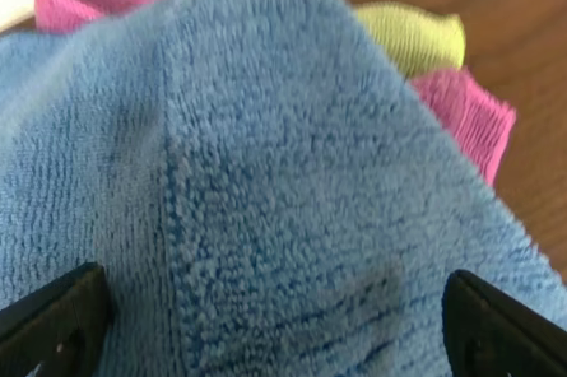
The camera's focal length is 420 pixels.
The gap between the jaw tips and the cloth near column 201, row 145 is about 39 mm.
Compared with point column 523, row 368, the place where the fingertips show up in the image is higher.
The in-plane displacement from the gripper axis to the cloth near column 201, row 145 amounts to 16 mm left and 32 mm up.
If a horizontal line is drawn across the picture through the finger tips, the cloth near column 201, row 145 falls above it.
